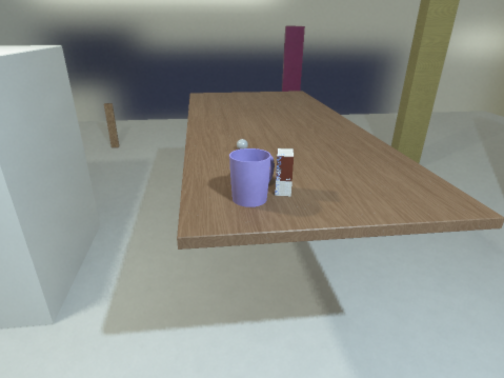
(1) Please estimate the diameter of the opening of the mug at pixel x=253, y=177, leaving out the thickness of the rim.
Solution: 0.089 metres.
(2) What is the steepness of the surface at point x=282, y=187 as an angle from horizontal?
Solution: 90 deg.
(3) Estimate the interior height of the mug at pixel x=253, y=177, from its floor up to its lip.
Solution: 0.109 metres.
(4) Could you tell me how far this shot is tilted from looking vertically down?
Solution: 65 deg.
